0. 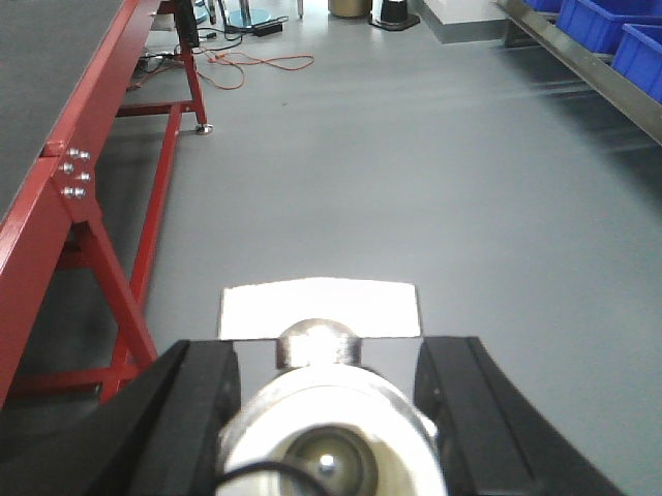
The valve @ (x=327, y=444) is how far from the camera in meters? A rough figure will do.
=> 0.1 metres
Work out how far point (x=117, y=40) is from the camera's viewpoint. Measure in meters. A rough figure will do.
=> 1.1 metres
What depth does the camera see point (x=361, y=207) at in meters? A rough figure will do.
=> 1.8 metres
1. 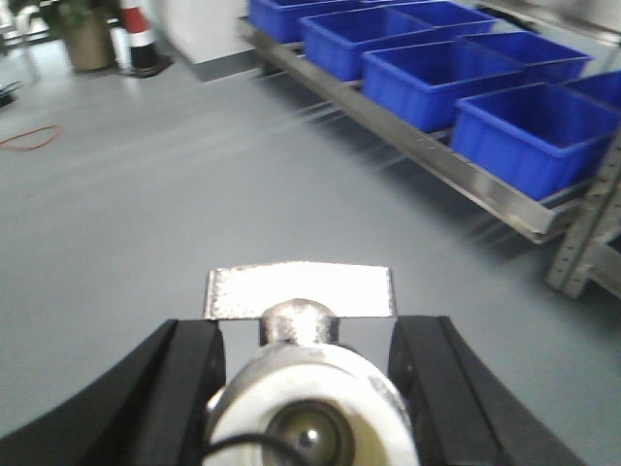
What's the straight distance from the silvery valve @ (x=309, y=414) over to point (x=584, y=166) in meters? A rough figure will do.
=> 1.5 metres
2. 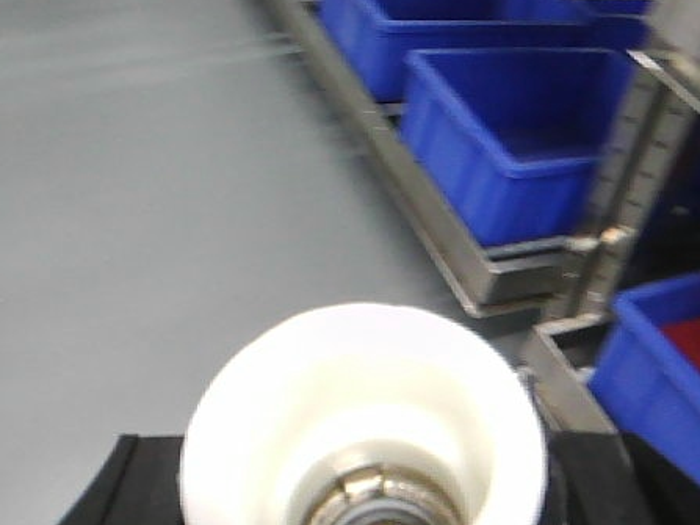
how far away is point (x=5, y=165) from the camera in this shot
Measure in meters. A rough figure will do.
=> 1.8 metres
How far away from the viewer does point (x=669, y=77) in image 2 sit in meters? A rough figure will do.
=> 0.8 metres
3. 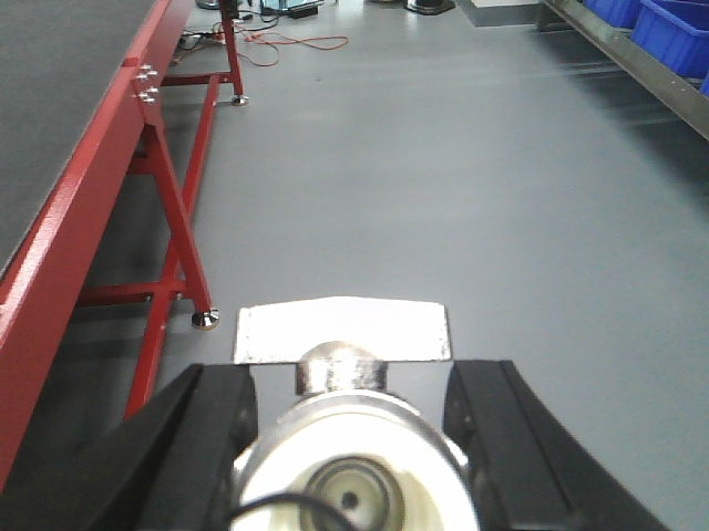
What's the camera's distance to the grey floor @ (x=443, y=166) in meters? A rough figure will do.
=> 2.0 metres
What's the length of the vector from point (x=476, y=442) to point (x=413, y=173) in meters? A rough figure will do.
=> 1.9 metres
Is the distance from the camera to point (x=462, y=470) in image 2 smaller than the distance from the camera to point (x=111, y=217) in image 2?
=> Yes
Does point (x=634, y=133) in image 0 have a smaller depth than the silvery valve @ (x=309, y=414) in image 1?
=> No
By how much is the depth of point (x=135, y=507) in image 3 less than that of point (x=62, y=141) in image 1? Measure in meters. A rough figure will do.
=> 2.0 metres
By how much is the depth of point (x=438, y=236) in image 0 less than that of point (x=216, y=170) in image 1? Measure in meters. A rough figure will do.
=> 0.3 metres
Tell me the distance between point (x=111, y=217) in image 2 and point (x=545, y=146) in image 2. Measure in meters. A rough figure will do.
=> 0.9 metres
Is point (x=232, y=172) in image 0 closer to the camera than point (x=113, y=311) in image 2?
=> No
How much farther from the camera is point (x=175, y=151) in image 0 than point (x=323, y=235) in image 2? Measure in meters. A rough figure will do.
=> 0.4 metres
